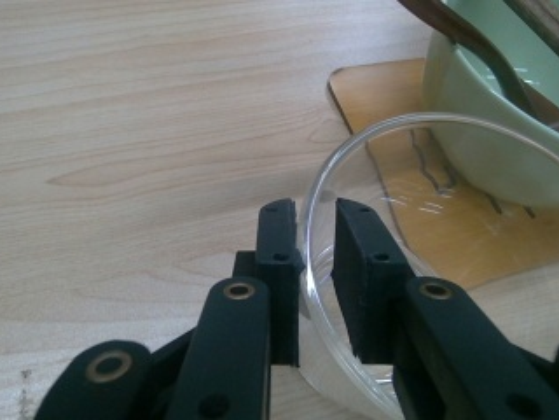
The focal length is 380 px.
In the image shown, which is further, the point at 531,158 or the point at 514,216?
the point at 514,216

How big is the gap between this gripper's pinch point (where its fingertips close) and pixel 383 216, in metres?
0.08

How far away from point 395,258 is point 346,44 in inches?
7.84

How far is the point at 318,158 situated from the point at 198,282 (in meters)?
0.09

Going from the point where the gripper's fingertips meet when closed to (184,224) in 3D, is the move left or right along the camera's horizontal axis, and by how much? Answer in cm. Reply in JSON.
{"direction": "left", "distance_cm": 5.1}

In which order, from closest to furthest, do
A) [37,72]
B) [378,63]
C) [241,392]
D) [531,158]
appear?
[241,392] < [531,158] < [37,72] < [378,63]

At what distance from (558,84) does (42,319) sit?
0.889 ft

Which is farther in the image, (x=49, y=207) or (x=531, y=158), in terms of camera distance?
(x=49, y=207)

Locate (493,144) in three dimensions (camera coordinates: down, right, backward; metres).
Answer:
(-0.024, 0.077, -0.137)

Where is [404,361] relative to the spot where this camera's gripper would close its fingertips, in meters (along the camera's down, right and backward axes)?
(0.022, 0.016, 0.040)

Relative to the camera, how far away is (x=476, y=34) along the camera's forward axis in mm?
139

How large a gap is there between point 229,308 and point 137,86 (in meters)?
0.17

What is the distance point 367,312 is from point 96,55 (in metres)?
0.21

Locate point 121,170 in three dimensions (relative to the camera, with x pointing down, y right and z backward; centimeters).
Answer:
(-1.9, -7.5, -17.8)

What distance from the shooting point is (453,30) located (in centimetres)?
13.3

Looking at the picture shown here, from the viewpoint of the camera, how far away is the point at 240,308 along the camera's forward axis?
67 mm

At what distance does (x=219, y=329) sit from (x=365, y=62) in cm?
21.4

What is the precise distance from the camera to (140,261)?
0.517 feet

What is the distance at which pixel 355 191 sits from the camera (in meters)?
0.18

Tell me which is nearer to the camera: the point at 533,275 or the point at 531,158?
the point at 531,158

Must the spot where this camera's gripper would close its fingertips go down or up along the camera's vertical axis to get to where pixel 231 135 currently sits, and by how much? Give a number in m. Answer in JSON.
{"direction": "up", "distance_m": 0.045}

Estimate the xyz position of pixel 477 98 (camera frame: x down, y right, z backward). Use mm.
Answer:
(-37, 66, -127)

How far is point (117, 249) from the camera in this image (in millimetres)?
159

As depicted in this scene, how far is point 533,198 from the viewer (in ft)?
0.53

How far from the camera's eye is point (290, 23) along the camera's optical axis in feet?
0.80

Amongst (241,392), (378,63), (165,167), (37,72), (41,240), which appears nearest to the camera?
(241,392)

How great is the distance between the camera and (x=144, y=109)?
19.7 cm
